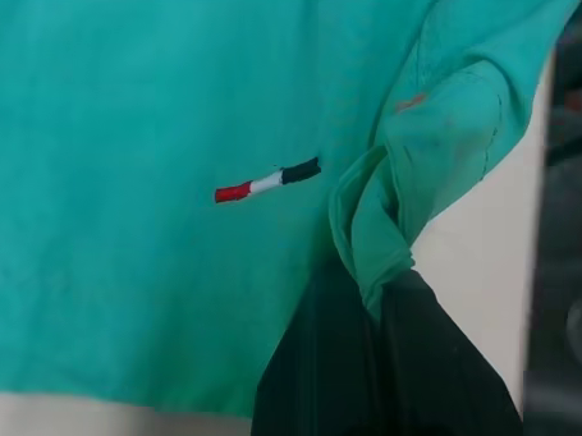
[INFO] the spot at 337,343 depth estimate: 67 mm
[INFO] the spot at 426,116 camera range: 92 mm
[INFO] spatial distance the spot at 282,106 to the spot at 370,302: 56 mm
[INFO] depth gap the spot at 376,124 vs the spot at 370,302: 30 mm
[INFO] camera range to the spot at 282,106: 114 mm
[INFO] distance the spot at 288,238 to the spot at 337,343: 37 mm
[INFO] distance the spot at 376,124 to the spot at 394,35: 24 mm
